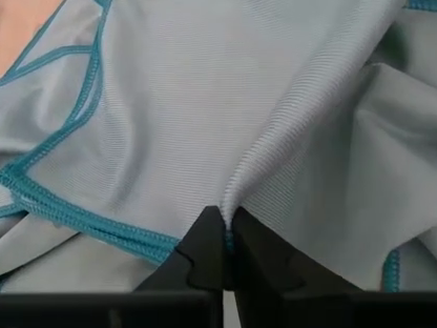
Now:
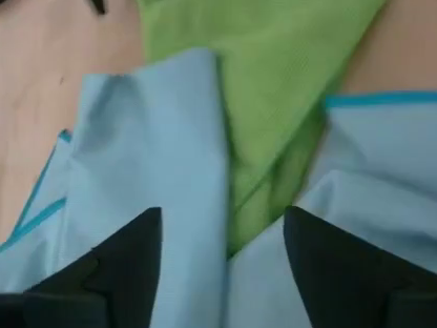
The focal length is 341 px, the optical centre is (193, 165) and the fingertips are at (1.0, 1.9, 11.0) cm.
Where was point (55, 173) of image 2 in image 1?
[62, 23]
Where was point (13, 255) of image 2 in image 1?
[2, 95]
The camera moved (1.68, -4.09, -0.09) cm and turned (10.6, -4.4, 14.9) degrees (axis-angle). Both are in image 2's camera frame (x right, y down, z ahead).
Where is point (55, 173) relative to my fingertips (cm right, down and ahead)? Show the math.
In image 1: (62, 23)
Lens distortion: small
Without the rotation = (62, 23) rotated by (-10.6, 4.4, -14.9) degrees = (75, 126)
Disparity in y = 126 - 173 = -47 px
Pixels from centre = 126 - 165 = -39 px
Depth = (focal length * move down - pixels from centre * move ahead) / disparity = (341 * (-4.09) - (-39) * (-0.09)) / (-47) = (-1394.69 - 3.51) / (-47) = -1398.2 / (-47) = 29.7 cm
Right of the camera: about -12.1 cm
Down from the camera: about 0.8 cm
From the fingertips = (right, down, depth) - fingertips = (-12.1, 0.8, 29.7) - (1.0, 1.9, 11.0) = (-13.1, -1.1, 18.7) cm
Would closing now pinch that exact spot? no
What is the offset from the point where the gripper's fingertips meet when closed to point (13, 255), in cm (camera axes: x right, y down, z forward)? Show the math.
In image 1: (2, 95)
Lens distortion: small
Without the rotation = (2, 95) rotated by (-10.6, 4.4, -14.9) degrees = (33, 205)
Disparity in y = 205 - 255 = -50 px
Pixels from centre = 205 - 165 = 40 px
Depth = (focal length * move down - pixels from centre * move ahead) / disparity = (341 * (-4.09) - 40 * (-0.09)) / (-50) = (-1394.69 - (-3.6)) / (-50) = -1391.09 / (-50) = 27.8 cm
Right of the camera: about -14.9 cm
Down from the camera: about 7.5 cm
From the fingertips = (right, down, depth) - fingertips = (-14.9, 7.5, 27.8) - (1.0, 1.9, 11.0) = (-15.9, 5.6, 16.8) cm
Would closing now pinch that exact spot? no
